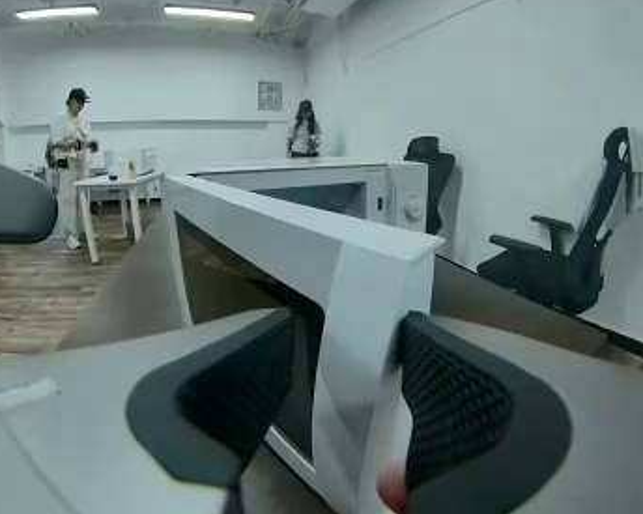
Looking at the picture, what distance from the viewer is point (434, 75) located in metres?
1.945

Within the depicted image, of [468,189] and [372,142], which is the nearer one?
[468,189]

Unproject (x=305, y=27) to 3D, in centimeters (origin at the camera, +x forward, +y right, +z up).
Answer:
(387.8, -36.1, 395.5)

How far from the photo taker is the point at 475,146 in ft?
5.856

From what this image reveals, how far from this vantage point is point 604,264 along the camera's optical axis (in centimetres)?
113.3

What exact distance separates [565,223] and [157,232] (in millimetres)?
1989

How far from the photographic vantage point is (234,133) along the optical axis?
474.9 cm

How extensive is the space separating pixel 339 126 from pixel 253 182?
12.354 feet

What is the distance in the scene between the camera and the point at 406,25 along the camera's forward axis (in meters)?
2.050

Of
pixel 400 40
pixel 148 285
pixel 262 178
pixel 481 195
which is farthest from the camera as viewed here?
pixel 400 40

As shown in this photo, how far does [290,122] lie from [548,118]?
4663mm

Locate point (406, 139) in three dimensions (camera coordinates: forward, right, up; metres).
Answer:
(2.474, 0.824, 1.113)

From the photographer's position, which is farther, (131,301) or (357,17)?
(357,17)

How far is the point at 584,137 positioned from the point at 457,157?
99.4 centimetres

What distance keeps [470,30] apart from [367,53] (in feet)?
5.211

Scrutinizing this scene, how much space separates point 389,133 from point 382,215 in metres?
2.561

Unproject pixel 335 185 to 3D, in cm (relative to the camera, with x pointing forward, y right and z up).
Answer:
(53.1, 2.6, 13.5)

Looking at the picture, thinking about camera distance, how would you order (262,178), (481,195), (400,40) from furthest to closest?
1. (400,40)
2. (481,195)
3. (262,178)

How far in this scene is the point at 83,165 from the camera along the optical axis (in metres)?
2.330

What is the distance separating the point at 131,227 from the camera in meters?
2.764

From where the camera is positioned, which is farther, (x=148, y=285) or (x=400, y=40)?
(x=400, y=40)

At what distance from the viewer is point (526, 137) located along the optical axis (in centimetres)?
139.9

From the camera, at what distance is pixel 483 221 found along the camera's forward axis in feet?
6.204
